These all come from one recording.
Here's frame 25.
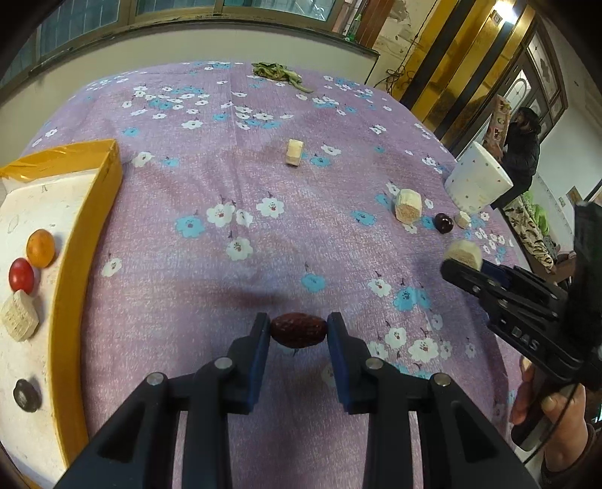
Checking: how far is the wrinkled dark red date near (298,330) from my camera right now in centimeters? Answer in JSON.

{"result_cm": 11.3}

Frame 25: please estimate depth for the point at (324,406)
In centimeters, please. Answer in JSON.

{"result_cm": 12.9}

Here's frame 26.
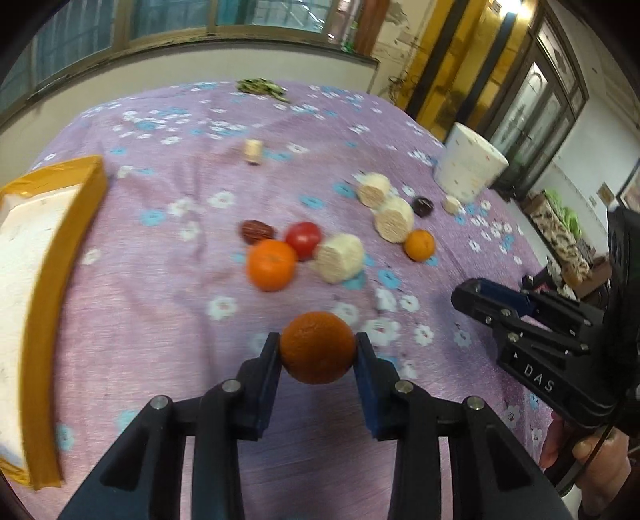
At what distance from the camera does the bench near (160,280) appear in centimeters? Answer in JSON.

{"result_cm": 15.5}

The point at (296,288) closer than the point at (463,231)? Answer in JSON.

{"result": true}

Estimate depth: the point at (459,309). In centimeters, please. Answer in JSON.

{"result_cm": 15.9}

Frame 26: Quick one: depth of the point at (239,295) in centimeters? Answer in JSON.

{"result_cm": 16.5}

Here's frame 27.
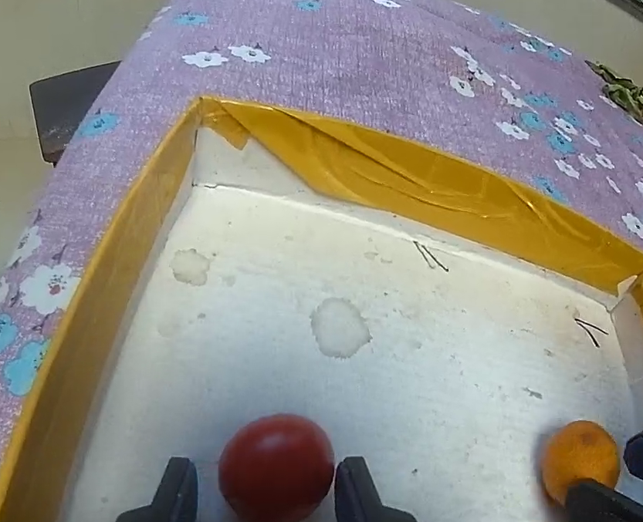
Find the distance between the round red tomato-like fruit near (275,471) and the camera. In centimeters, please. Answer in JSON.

{"result_cm": 10.4}

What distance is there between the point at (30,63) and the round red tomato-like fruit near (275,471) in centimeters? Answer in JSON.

{"result_cm": 141.7}

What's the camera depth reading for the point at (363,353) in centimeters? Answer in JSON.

{"result_cm": 16.3}

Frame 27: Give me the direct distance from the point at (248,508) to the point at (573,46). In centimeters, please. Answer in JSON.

{"result_cm": 143.4}

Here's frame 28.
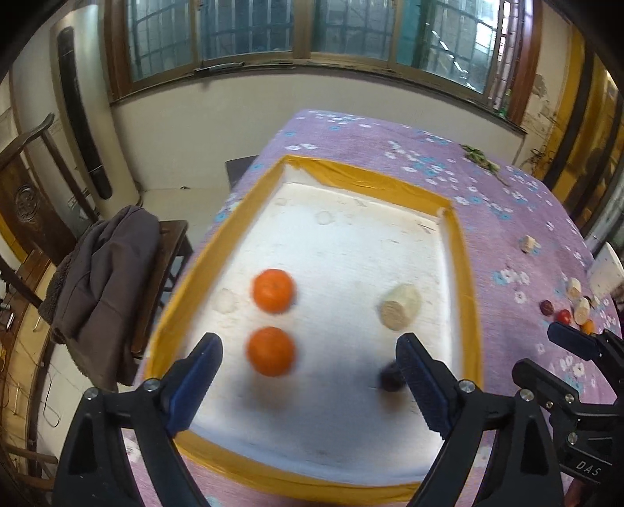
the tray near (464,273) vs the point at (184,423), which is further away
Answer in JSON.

{"result": "tray near (464,273)"}

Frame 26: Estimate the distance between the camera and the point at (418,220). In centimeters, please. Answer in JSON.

{"result_cm": 26.3}

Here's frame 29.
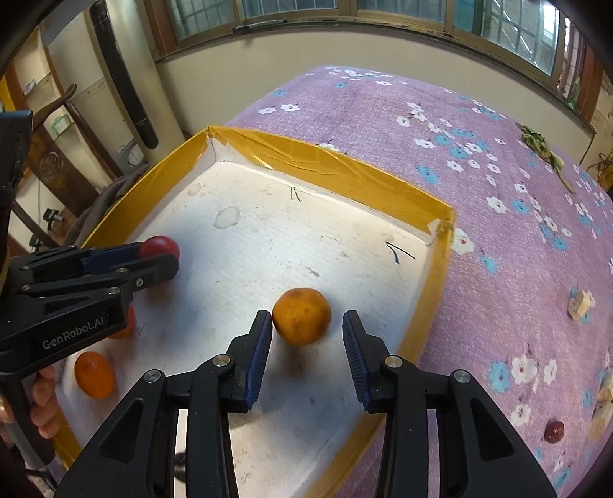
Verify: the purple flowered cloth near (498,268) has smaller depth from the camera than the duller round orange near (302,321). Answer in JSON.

{"result": false}

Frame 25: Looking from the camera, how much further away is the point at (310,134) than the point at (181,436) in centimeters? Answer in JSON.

{"result_cm": 18.8}

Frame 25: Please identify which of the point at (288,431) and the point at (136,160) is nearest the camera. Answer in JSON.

{"result": "point at (288,431)"}

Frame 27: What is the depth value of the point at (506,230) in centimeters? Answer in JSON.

{"result_cm": 20.2}

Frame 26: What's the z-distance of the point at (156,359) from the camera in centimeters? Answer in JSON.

{"result_cm": 12.6}

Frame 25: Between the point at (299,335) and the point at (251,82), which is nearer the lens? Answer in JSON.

{"result": "point at (299,335)"}

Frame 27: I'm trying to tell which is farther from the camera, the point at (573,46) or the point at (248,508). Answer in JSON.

{"result": "point at (573,46)"}

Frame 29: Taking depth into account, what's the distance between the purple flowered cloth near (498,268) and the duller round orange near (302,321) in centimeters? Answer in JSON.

{"result_cm": 16.3}

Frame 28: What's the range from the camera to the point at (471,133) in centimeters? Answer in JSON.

{"result_cm": 96.7}

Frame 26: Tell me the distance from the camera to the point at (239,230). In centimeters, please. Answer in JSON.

{"result_cm": 18.3}

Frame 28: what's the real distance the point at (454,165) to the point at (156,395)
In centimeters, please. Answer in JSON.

{"result_cm": 59.7}

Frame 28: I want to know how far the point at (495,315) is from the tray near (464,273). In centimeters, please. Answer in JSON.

{"result_cm": 7.5}

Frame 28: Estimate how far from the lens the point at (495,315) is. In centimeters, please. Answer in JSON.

{"result_cm": 20.6}

